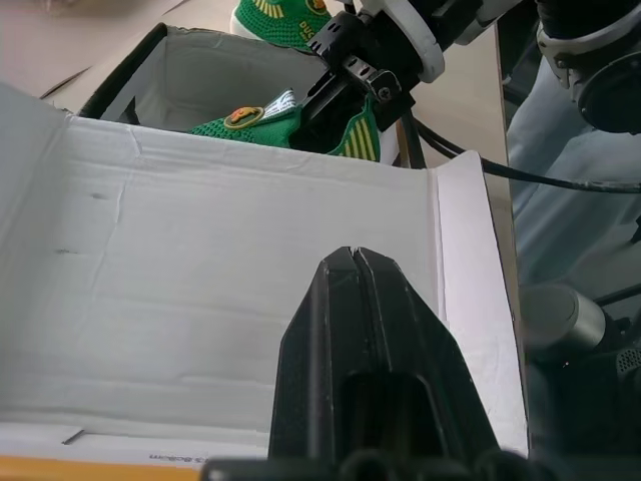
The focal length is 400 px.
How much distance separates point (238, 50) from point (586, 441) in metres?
0.411

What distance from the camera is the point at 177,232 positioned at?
17.6 cm

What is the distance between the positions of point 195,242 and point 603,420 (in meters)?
0.352

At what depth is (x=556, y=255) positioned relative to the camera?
0.858m

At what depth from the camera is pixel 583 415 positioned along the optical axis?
33.6 cm

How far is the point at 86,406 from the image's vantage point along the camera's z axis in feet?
0.470

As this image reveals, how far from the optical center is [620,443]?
30.2 centimetres

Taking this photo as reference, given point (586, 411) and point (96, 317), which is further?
point (586, 411)

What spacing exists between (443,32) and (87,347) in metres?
0.231

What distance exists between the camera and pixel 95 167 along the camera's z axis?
184mm

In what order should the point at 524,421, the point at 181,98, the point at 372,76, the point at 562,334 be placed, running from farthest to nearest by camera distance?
1. the point at 562,334
2. the point at 181,98
3. the point at 372,76
4. the point at 524,421

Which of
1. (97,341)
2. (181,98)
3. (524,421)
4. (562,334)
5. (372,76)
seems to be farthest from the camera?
(562,334)

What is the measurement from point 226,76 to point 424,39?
13.8 cm

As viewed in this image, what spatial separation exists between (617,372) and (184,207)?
0.371 metres

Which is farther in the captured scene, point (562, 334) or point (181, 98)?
point (562, 334)

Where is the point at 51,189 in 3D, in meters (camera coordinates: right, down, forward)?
(-0.122, -0.023, 0.178)

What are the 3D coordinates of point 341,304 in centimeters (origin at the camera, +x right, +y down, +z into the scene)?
(0.4, 1.1, 6.8)

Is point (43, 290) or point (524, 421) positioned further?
point (43, 290)

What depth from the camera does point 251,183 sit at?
19.0cm

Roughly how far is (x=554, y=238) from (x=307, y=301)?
0.929 metres

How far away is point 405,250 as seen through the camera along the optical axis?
185 millimetres

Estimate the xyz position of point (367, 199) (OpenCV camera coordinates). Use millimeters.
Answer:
(23, -20, 193)

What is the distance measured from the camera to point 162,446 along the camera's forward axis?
0.133 m
